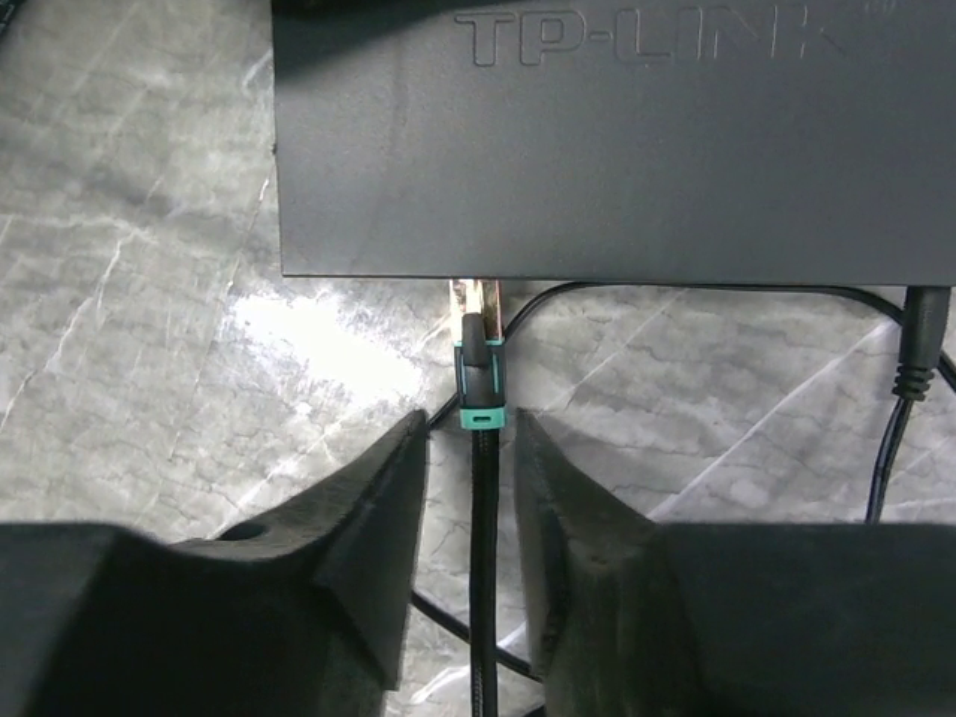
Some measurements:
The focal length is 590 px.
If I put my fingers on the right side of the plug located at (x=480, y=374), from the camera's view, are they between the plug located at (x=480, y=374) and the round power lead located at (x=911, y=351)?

yes

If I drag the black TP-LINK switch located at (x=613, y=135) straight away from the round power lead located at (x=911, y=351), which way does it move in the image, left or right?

left

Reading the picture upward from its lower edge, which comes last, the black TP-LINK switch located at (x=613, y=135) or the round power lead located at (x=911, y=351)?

the black TP-LINK switch

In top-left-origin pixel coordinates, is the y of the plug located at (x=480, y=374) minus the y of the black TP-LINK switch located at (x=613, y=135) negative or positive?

positive

